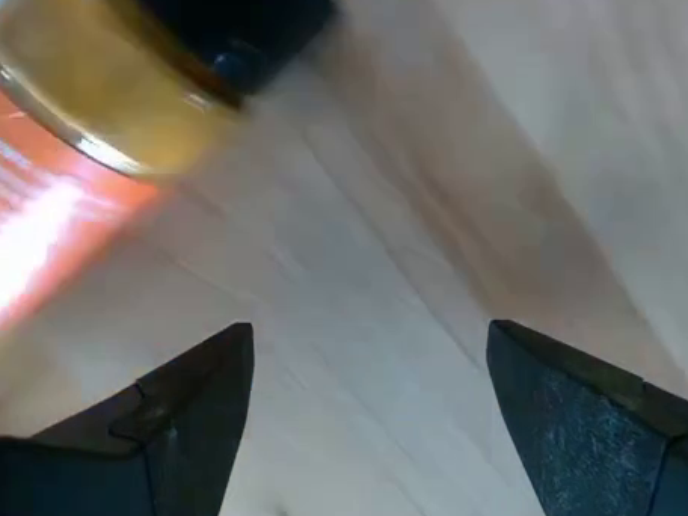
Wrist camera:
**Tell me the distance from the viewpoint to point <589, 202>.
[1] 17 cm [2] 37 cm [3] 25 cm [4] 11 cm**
4

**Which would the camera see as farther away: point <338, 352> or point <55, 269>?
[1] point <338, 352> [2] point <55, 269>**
1

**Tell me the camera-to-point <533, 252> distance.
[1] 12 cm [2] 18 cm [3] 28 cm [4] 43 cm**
1

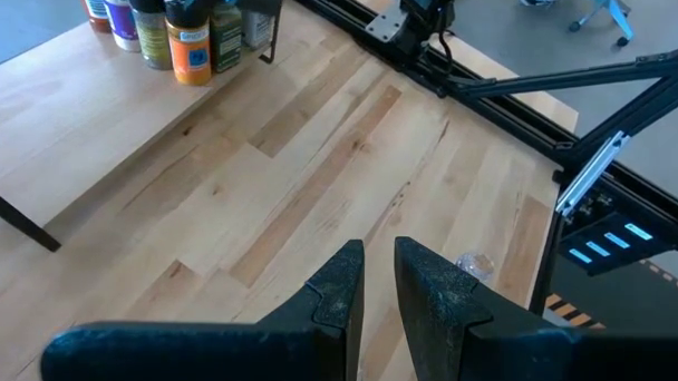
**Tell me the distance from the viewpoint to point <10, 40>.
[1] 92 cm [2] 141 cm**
2

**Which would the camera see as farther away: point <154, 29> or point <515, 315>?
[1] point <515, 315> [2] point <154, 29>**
2

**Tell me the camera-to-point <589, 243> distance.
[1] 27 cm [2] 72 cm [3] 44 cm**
2

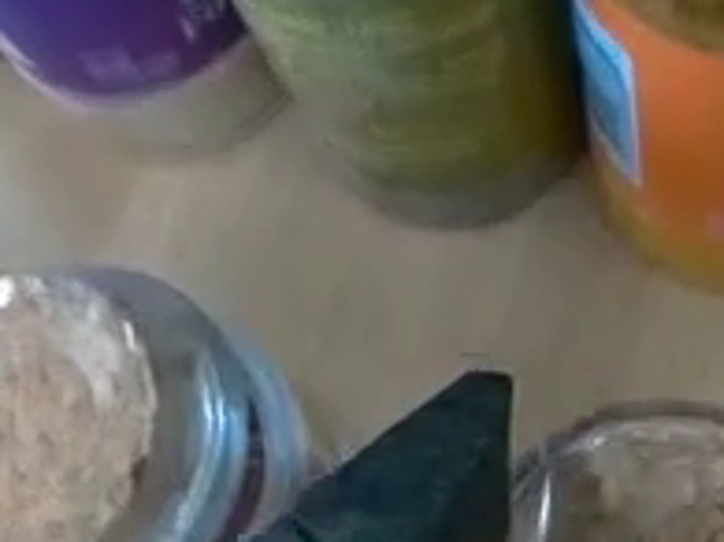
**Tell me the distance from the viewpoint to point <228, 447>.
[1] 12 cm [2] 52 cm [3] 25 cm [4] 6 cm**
1

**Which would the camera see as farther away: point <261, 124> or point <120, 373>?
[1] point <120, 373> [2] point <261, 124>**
2

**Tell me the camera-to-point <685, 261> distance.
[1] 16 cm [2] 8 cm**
1

